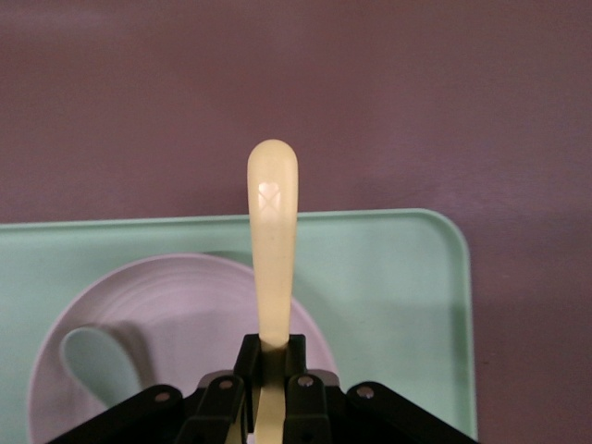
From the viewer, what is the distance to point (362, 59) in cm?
25.4

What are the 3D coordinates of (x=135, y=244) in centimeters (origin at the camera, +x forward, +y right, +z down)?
(24.9, -11.3, 1.5)

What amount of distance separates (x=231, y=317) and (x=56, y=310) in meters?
0.123

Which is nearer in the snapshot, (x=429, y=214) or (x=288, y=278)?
(x=288, y=278)

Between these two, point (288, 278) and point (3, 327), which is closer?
point (288, 278)

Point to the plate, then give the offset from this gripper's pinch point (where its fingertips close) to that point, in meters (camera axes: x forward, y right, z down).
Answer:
[177, 314], offset (0.079, -0.071, 0.002)

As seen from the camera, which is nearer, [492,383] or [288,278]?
[288,278]

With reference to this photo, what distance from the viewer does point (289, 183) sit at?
0.123 metres

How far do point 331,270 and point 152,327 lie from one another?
5.05 inches

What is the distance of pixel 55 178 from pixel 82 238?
48 mm

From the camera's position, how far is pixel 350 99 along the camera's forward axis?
253mm

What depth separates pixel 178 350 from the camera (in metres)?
0.243

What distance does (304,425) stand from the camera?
0.292ft

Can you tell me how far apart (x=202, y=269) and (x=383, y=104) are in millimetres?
169

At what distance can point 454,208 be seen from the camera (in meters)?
0.250

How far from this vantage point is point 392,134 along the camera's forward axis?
0.252m

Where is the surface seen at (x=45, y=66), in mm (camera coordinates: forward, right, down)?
(256, -182, -114)

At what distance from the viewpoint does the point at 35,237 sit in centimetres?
25.0
